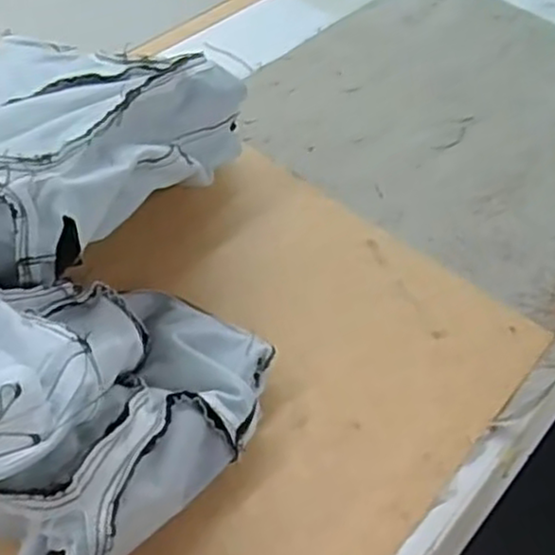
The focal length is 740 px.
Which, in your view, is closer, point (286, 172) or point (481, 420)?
point (481, 420)

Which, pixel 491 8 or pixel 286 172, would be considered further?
pixel 491 8

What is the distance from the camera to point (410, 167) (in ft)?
2.022

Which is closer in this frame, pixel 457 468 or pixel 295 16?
pixel 457 468

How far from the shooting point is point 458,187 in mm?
604

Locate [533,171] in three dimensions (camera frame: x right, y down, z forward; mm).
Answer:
(214, -89, 618)

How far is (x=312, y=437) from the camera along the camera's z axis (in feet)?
1.455

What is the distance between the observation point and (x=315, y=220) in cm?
54.6

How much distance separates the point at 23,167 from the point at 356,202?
0.987 feet

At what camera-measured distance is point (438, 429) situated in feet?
1.485

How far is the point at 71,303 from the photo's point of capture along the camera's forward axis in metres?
0.413

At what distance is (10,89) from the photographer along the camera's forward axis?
20.55 inches

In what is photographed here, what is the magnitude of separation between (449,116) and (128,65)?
11.44 inches

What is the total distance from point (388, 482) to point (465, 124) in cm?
35.5

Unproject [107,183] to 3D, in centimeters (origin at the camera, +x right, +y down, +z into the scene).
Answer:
(-8.8, -4.9, 37.8)

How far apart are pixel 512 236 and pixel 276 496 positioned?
28.4 centimetres

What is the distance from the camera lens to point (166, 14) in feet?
2.437

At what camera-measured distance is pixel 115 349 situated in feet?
1.249

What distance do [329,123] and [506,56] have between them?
0.201m

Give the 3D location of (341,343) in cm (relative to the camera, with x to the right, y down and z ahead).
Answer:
(4.2, 4.3, 48.6)

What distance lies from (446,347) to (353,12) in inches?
16.33

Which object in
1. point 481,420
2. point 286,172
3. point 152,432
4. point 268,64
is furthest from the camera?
point 268,64

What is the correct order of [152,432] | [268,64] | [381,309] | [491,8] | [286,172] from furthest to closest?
1. [491,8]
2. [268,64]
3. [286,172]
4. [381,309]
5. [152,432]
